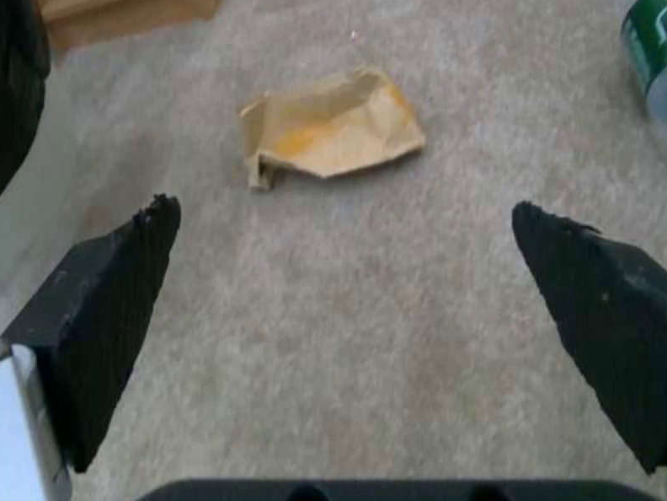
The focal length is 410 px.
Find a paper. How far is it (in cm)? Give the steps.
Position in the image: (329, 129)
Edges: (243, 149), (411, 105)
Apparent size = √((411 − 243)² + (149 − 105)²) = 174 px
Physical size ≈ 16.2 cm
Distance from the camera = focal length × physical size / apparent size = 410 × 16.2 / 174 = 38.2 cm
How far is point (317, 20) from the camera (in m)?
0.552
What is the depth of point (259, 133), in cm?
39.6
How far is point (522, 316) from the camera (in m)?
0.280
